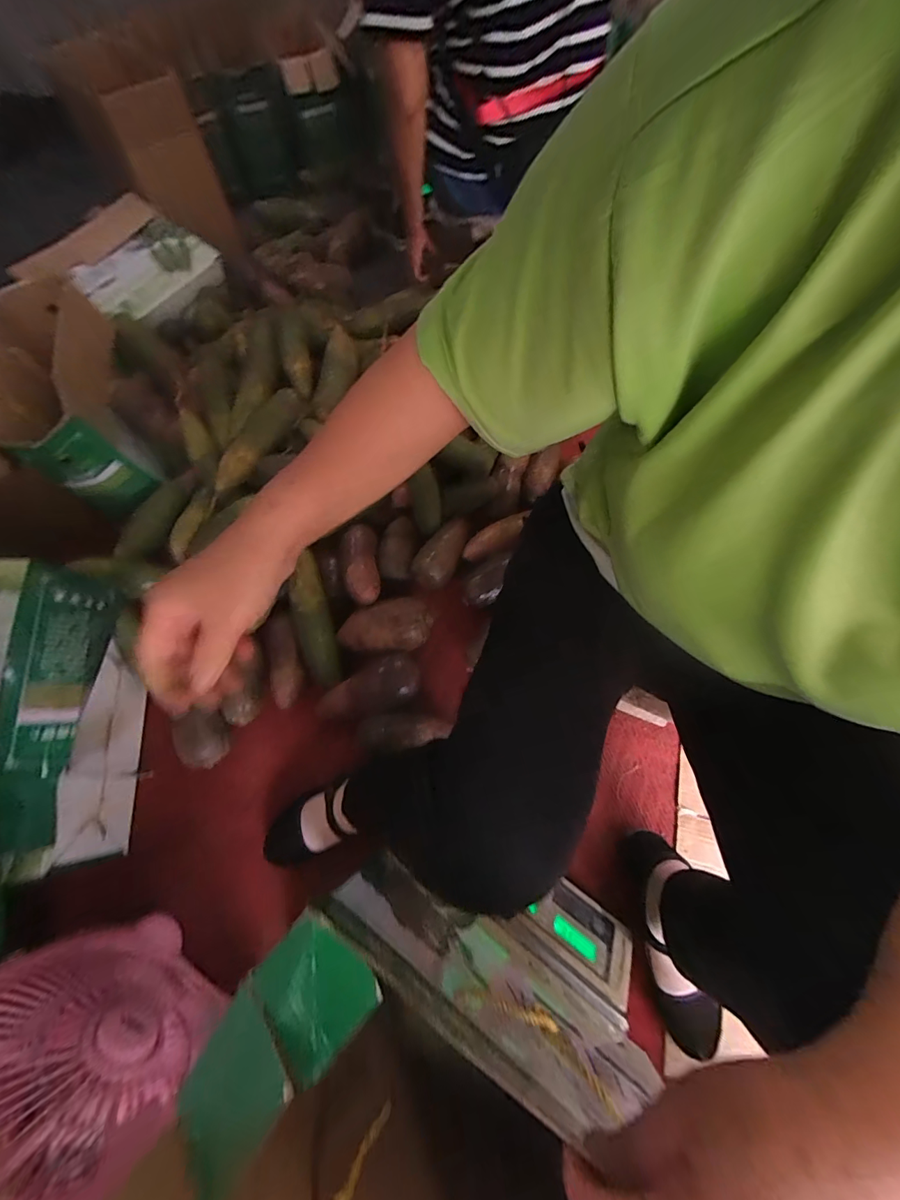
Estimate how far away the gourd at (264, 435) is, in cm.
70.4
